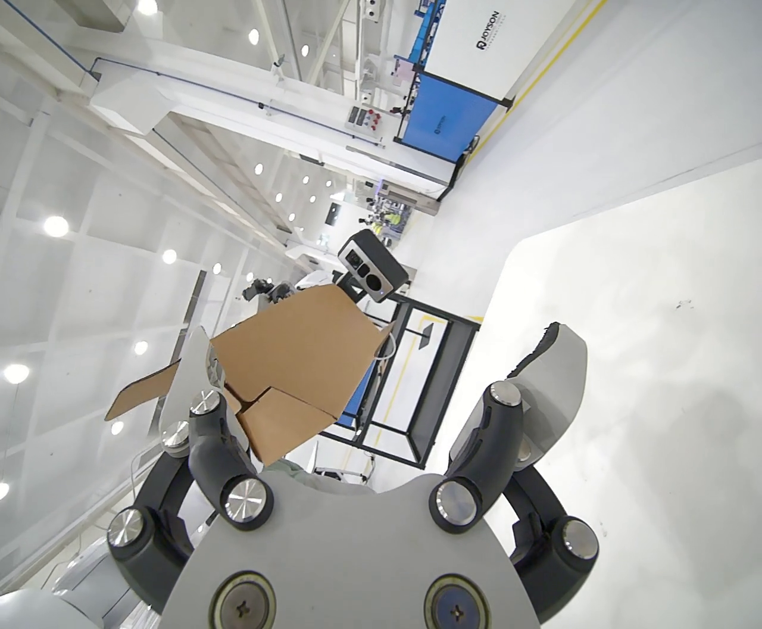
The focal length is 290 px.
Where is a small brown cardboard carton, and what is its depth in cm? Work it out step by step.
Pixel: (294, 363)
Opposite edges: (275, 305), (338, 417)
Size in the image = √((338 − 275)² + (417 − 305)²) = 129 px
Real size ≈ 8.4 cm
Depth = focal length × real size ÷ size in the image = 290 × 8.4 ÷ 129 = 18.9 cm
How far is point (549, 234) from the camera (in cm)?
47.7
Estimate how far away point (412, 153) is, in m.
3.934
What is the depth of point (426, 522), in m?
0.055
